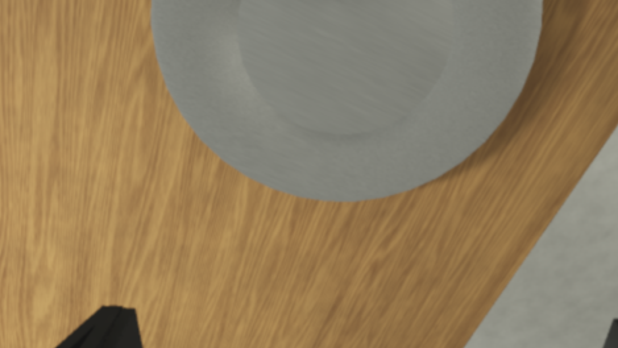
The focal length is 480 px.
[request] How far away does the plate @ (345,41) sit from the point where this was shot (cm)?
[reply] 33.0
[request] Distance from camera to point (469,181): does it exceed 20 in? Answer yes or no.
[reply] No.
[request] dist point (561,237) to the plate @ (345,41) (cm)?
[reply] 138.8
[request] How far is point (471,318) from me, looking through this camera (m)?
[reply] 0.474
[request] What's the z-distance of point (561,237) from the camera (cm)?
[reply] 146.0
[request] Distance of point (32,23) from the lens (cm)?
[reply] 33.4
